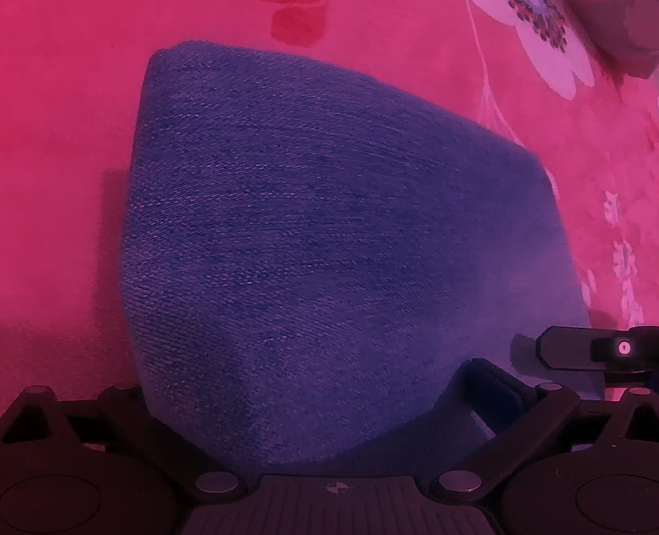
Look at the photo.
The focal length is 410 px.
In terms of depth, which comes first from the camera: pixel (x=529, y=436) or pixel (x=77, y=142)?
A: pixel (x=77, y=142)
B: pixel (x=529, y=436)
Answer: B
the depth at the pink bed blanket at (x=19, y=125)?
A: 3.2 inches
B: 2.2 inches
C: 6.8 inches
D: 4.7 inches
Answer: D
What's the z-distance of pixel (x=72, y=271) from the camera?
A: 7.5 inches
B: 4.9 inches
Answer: B
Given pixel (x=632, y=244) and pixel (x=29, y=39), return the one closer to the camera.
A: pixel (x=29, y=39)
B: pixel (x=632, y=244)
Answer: A
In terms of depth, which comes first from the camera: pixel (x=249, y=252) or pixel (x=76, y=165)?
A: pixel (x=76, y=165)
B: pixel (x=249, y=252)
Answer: B
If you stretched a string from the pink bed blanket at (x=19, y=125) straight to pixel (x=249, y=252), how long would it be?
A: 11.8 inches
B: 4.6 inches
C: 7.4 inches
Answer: B
